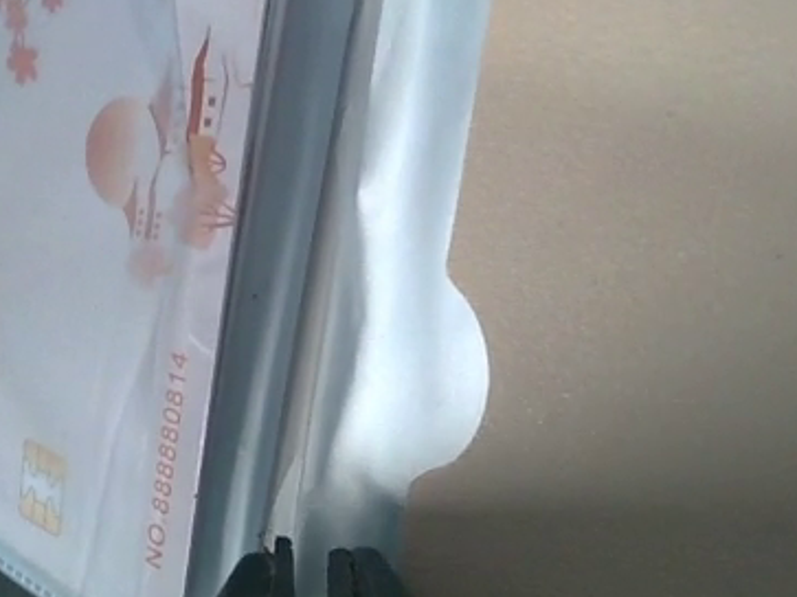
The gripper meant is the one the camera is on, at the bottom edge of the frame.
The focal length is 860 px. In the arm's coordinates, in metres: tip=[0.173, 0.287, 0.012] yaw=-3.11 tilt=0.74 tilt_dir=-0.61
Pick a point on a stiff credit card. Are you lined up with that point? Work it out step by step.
Stiff credit card: pixel (86, 207)
Going straight down, the gripper lands at: (315, 594)
Error right in the image ≈ -0.030 m
Error up in the image ≈ 0.044 m
Image right, in the arm's axes = (cos(yaw), sin(yaw)) = (cos(-3.11), sin(-3.11)) = (-1.000, -0.032)
Image up, in the arm's axes = (-sin(yaw), cos(yaw)) = (0.032, -1.000)
Move = error right × image right + error up × image up = -0.030 × (-1.000, -0.032) + 0.044 × (0.032, -1.000) = (0.031, -0.043) m
Goal = tip + move = (0.173, 0.287) + (0.031, -0.043) = (0.204, 0.244) m
Distance to move = √(0.031² + (-0.043)²) = 0.053 m
Lined up (within 0.02 m)? 0.053 ≥ 0.02, so no
